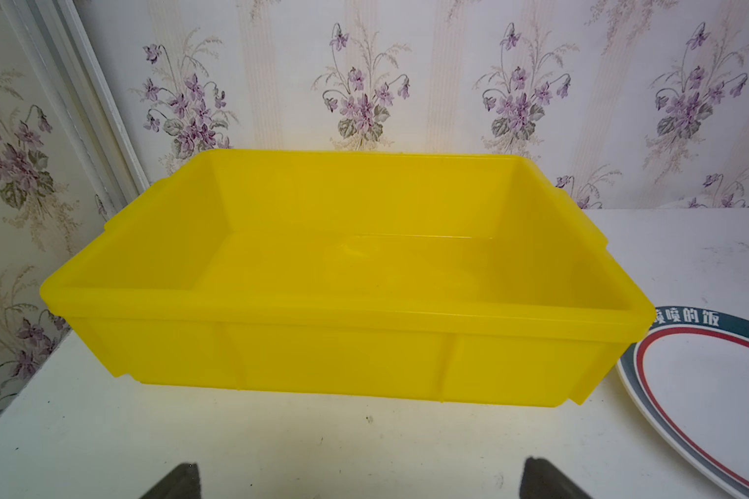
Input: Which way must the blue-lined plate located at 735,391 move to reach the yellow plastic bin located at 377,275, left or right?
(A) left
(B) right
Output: A
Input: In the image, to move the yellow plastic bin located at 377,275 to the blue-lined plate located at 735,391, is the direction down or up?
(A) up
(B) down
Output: B
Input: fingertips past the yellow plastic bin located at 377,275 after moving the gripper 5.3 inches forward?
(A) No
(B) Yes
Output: A
